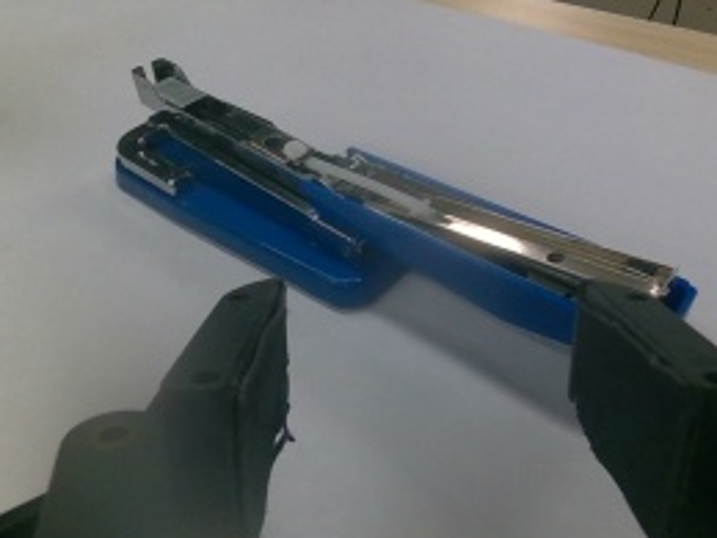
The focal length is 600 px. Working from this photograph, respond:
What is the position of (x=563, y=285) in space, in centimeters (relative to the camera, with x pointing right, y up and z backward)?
(5.0, -0.4, -14.3)

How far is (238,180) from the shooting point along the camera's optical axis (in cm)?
21.3

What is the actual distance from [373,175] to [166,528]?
144 mm

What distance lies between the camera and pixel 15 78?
331mm

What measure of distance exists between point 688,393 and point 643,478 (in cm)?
1.6

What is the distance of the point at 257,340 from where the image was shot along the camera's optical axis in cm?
8.1

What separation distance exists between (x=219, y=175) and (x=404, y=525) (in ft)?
0.453

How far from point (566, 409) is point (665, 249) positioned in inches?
3.10

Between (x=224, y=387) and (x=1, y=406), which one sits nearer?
(x=224, y=387)

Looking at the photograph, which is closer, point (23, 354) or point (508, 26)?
point (23, 354)

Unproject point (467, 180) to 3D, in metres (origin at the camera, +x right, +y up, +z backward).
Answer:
(0.043, 0.035, -0.237)

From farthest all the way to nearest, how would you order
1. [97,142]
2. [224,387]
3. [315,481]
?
[97,142] > [315,481] > [224,387]

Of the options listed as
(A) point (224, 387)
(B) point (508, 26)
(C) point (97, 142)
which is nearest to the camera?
(A) point (224, 387)

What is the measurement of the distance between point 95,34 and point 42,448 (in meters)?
0.290

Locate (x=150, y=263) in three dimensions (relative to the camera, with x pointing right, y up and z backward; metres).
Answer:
(-0.073, 0.002, -0.213)

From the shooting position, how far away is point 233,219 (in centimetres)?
21.2

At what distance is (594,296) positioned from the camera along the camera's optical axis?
9.0 cm

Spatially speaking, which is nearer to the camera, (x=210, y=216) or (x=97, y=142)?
(x=210, y=216)

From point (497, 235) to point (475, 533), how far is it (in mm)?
74

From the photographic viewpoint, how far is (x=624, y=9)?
4.073ft

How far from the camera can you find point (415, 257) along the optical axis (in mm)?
172

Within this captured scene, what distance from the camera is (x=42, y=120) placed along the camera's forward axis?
0.295m

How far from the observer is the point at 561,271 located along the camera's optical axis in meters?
0.145
